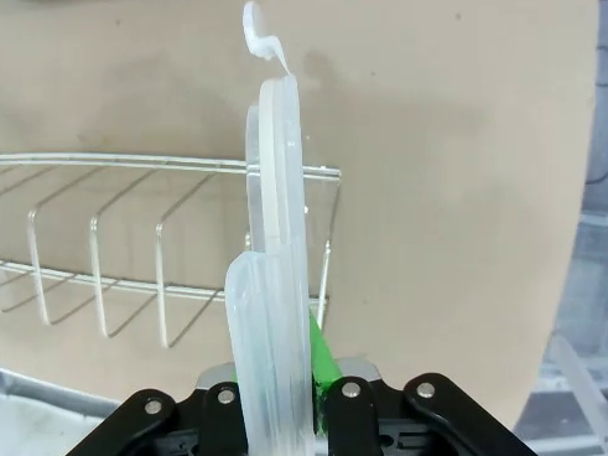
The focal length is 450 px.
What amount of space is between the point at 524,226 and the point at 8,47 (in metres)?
0.383

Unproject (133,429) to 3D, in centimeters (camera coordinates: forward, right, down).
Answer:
(9.0, -3.8, 4.6)

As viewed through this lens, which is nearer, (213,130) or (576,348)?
(213,130)

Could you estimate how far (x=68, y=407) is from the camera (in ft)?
4.941

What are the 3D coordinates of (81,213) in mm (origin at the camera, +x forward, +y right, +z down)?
(299, -161, -11)

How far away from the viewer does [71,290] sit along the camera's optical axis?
1.053 feet

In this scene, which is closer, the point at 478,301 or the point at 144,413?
the point at 144,413

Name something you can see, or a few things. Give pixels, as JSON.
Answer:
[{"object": "wire rack", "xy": [120, 243]}]

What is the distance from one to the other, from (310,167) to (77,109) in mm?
164

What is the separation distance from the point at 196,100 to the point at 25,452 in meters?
1.654

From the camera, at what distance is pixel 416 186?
0.879 feet

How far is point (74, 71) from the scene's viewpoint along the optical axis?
10.48 inches

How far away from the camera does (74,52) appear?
262mm

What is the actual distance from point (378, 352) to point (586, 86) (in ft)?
0.747

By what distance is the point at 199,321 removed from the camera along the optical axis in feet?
1.027

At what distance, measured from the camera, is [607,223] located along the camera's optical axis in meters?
1.065

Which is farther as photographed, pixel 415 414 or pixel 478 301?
pixel 478 301

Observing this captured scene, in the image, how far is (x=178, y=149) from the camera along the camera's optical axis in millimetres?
277
